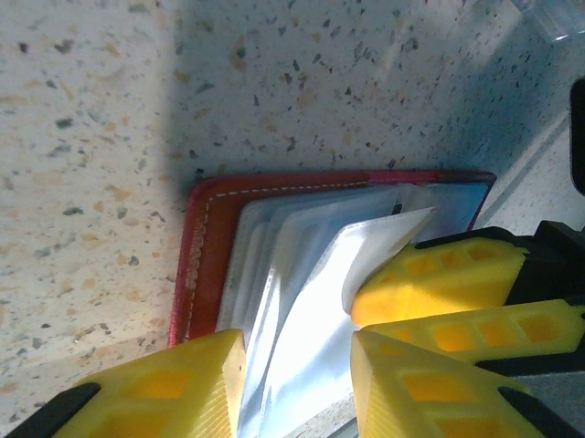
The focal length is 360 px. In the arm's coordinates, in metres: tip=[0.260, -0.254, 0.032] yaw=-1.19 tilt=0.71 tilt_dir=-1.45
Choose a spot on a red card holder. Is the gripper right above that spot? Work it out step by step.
Red card holder: pixel (218, 198)
Spot straight below the gripper: (266, 315)
Offset right in the picture ~ -0.006 m
Offset up in the picture ~ 0.040 m
Picture right, in the arm's axes = (cos(yaw), sin(yaw)) = (cos(-1.19), sin(-1.19)) = (0.372, -0.928)
Picture up, in the arm's axes = (-sin(yaw), cos(yaw)) = (0.928, 0.372)
Move = offset right * picture right + offset up * picture up = -0.006 * (0.372, -0.928) + 0.040 * (0.928, 0.372) = (0.035, 0.020) m
New position = tip + move = (0.260, -0.254) + (0.035, 0.020) = (0.295, -0.234) m
Length of the move = sqrt(0.035**2 + 0.020**2) = 0.040 m
Lined up (within 0.02 m)? 0.040 >= 0.02, so no
